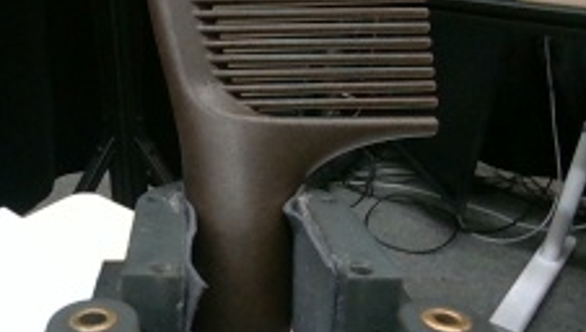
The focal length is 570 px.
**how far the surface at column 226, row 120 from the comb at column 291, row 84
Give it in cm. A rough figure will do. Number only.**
1

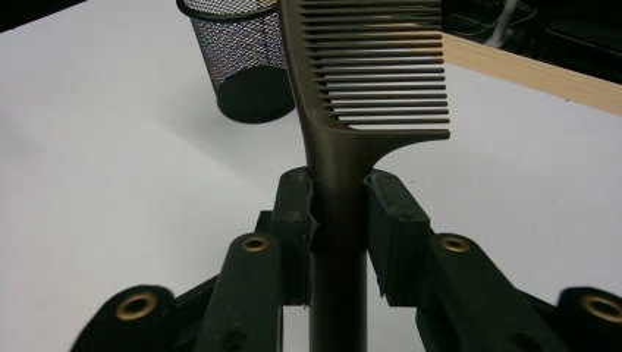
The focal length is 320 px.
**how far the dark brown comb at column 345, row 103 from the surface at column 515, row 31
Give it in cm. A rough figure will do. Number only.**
188

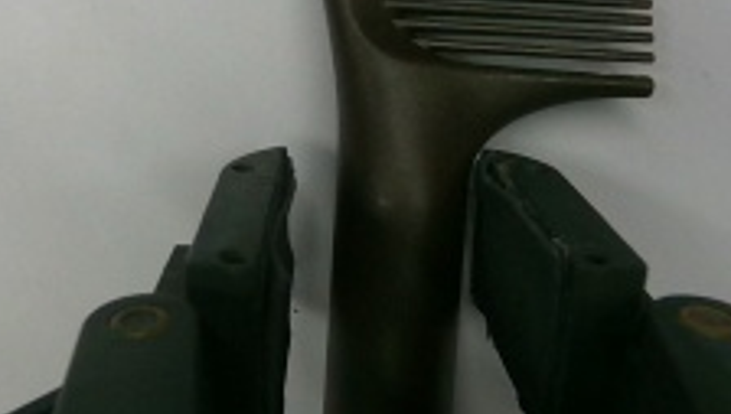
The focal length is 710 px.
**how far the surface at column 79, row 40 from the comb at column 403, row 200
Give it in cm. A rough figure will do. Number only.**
6

